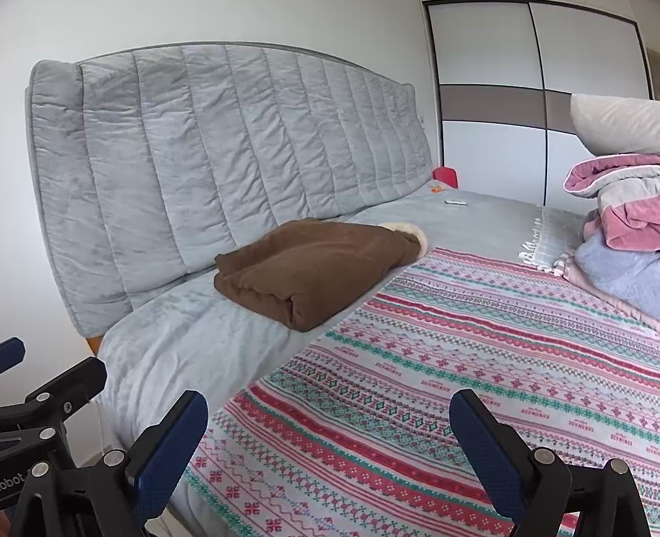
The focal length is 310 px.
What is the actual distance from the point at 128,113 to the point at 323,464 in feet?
2.36

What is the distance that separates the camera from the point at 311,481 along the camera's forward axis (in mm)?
246

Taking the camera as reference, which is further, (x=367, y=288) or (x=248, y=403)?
(x=367, y=288)

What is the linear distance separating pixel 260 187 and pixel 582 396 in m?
0.81

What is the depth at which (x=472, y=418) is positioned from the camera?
0.09 metres

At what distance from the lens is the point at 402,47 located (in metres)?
1.63

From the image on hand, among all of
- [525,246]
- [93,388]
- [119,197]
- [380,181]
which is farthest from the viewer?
[380,181]

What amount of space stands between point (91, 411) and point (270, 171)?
819mm

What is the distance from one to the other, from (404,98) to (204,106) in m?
1.27

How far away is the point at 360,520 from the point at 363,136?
121.9 cm

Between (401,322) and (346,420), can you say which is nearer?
(346,420)

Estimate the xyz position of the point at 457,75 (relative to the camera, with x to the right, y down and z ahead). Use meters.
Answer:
(1.017, -1.598, 1.975)

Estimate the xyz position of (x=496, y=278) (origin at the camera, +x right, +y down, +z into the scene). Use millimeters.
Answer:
(384, 15, 633)

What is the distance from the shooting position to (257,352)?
0.45 metres

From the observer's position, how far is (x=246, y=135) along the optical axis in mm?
732

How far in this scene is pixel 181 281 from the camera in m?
0.61

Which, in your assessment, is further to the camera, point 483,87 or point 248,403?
point 483,87

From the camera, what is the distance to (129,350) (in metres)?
0.44

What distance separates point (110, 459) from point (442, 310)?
0.54 m

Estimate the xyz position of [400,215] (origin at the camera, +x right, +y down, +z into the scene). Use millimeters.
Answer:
(259, -200, 1109)

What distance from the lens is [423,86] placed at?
6.187 feet

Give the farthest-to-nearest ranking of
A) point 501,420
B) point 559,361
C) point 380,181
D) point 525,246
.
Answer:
1. point 380,181
2. point 525,246
3. point 559,361
4. point 501,420

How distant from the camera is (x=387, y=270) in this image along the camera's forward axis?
638mm
